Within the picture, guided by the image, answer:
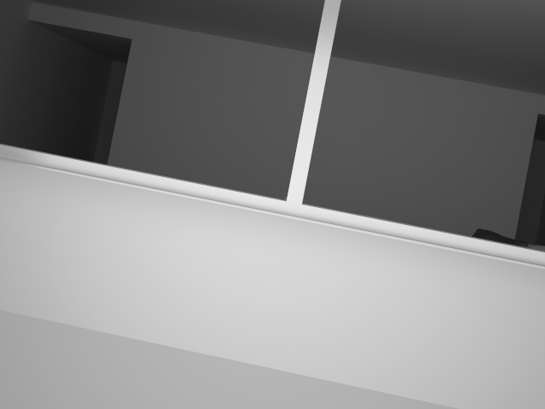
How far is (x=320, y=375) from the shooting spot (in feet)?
13.8

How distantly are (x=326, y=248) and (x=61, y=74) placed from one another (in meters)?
8.16

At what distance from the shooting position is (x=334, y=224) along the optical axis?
3742 mm

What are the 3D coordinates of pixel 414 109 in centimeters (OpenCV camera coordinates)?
(178, -119, 938)

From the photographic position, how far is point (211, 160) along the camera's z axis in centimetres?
959

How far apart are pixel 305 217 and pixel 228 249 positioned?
0.60 metres

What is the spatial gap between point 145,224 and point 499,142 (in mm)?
6261

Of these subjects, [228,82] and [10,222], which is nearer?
[10,222]

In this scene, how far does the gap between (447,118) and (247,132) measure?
2517mm

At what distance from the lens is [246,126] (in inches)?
375

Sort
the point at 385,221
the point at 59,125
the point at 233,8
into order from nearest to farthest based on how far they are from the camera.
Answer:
the point at 385,221, the point at 233,8, the point at 59,125

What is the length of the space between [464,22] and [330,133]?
140 inches

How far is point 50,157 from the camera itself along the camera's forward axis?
3919 mm

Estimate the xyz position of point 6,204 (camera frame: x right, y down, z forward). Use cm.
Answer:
(-151, 0, 427)

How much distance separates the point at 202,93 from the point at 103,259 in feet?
18.2

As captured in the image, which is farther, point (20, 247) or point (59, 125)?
point (59, 125)

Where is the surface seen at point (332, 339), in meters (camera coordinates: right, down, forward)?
(0.33, 0.73, 4.19)

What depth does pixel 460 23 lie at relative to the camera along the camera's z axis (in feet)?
20.0

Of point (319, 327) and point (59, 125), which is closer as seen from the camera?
point (319, 327)

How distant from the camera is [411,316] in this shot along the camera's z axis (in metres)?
4.16

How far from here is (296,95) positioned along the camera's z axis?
373 inches

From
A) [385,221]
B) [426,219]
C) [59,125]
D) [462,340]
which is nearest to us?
[385,221]

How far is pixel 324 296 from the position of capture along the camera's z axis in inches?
165
